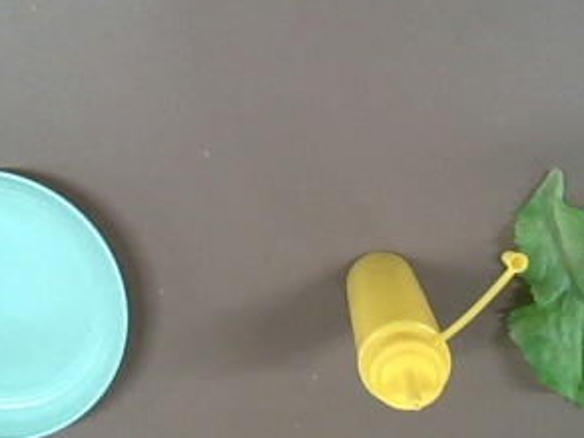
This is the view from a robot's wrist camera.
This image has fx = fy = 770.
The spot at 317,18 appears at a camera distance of 496 mm.
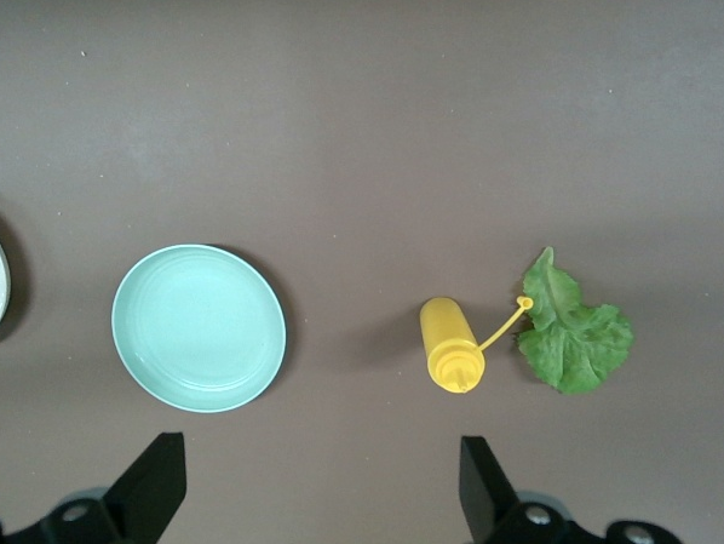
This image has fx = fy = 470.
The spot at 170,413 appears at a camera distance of 573 mm.
